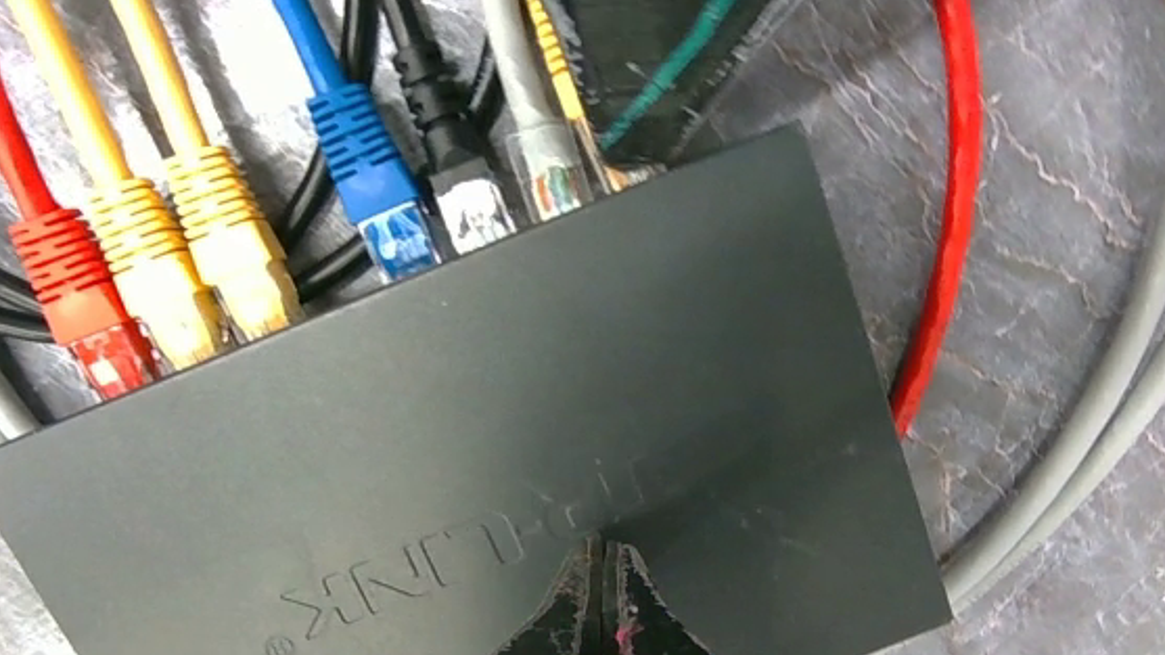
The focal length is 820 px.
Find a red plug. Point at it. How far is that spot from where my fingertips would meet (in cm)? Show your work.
Where the fingertips would meet: at (604, 564), depth: about 14.9 cm
Red plug: at (59, 250), depth: about 14.1 cm
Forward = object depth - fingertip depth = 14.1 - 14.9 = -0.8 cm
Right of the fingertips: about -9.5 cm
Down from the fingertips: about -5.6 cm
Distance = sqrt(forward^2 + right^2 + down^2) = sqrt((-0.8)^2 + (-9.5)^2 + (-5.6)^2) = 11.1 cm
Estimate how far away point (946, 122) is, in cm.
16.2
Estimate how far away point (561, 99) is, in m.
0.143
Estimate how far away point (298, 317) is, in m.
0.152
